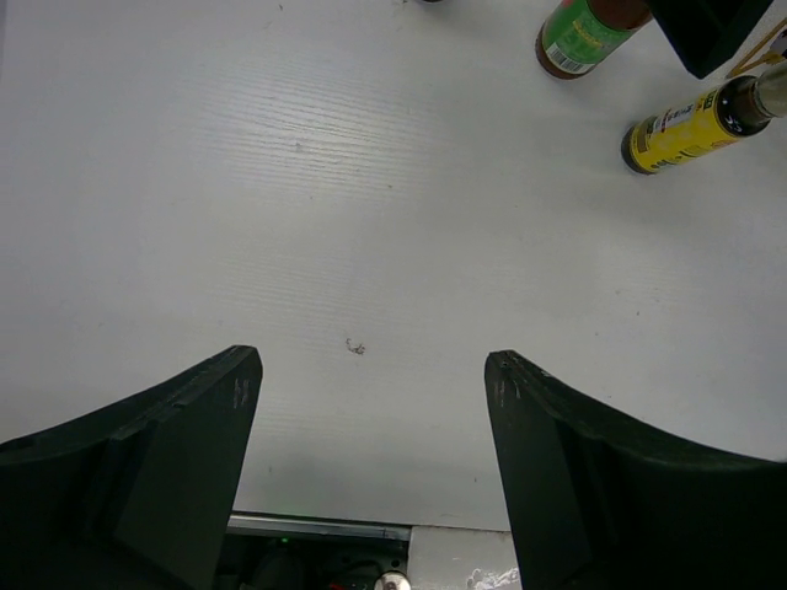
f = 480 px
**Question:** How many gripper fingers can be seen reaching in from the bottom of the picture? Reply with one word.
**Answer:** Two

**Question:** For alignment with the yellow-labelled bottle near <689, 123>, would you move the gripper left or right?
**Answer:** Right

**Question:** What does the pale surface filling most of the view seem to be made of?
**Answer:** It seems to be made of wood or a wood-like board, with a faint grain showing.

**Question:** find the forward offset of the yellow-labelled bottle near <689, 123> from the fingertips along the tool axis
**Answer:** About 21.0 centimeters

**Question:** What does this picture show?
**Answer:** It shows a mostly bare, pale tabletop seen from above between two black gripper fingers, with a green-labelled bottle, a yellow-labelled bottle and part of a black object near the top right.

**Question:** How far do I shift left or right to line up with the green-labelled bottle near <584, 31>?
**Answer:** Right 13.4 centimeters

